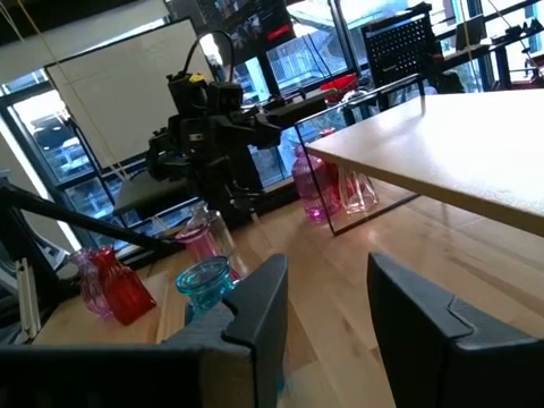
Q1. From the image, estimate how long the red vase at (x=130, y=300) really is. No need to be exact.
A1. 5in, roughly.

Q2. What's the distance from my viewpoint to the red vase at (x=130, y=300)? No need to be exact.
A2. Roughly 21in.

